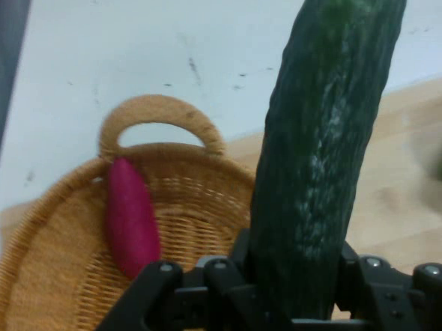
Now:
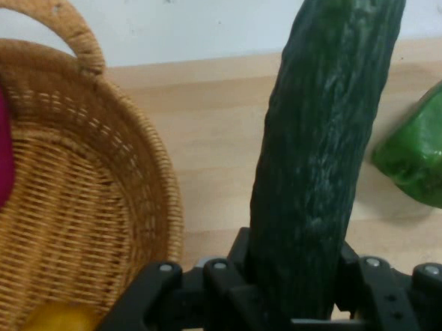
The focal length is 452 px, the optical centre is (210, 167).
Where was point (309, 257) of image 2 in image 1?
moved
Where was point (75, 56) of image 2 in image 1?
[203, 145]
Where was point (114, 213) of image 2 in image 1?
hidden
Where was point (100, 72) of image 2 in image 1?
[222, 153]
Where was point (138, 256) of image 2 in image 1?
hidden
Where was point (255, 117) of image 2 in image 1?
hidden
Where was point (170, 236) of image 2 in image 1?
hidden
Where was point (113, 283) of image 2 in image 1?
hidden
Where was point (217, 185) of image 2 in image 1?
hidden
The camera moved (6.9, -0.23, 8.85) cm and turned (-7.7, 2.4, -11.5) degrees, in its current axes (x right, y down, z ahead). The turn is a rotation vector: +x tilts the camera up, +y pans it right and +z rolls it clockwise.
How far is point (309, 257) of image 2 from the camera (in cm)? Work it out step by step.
Same point in image 1: it moved, so can't triangulate
Depth by eye ≈ 13.8 cm
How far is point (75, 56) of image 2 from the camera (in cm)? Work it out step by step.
Same point in image 1: (203, 145)
Lens distortion: small
Without the rotation = (203, 145) rotated by (7.7, -2.4, 11.5) degrees = (195, 81)
Disparity in x = 195 − 75 = 120 px
Pixels from centre = 195 − 210 = -15 px
Depth = (focal length × move right − pixels from centre × move ahead) / disparity = (452 × 6.9 − (-15) × 8.85) / 120 = (3118.8 − (-132.75)) / 120 = 3251.55 / 120 = 27.1 cm
